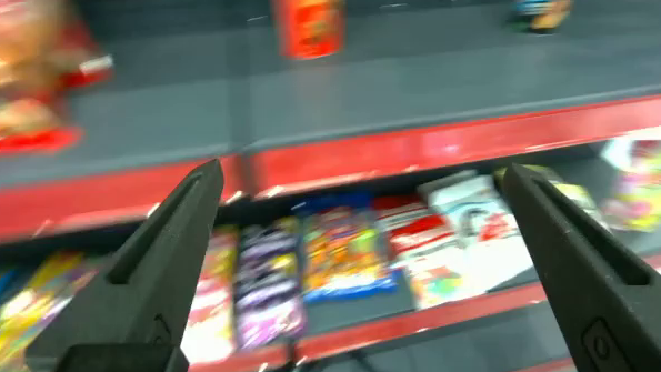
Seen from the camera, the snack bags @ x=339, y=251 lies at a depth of 69.3 centimeters.
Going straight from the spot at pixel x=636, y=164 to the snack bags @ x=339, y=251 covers 59.3 centimeters.
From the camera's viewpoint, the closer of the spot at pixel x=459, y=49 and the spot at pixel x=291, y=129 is the spot at pixel x=291, y=129.
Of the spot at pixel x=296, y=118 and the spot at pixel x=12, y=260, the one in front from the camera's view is the spot at pixel x=296, y=118.
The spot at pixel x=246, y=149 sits 33.6 centimeters from the camera.
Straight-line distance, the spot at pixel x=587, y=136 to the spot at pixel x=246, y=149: 36.0 centimeters.
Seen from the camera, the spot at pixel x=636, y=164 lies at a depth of 67.6 centimeters.
